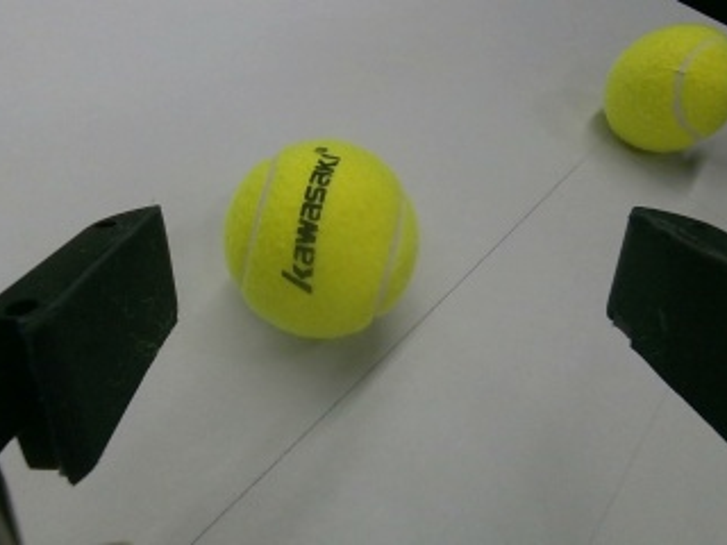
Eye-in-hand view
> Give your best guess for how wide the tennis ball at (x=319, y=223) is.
0.060m
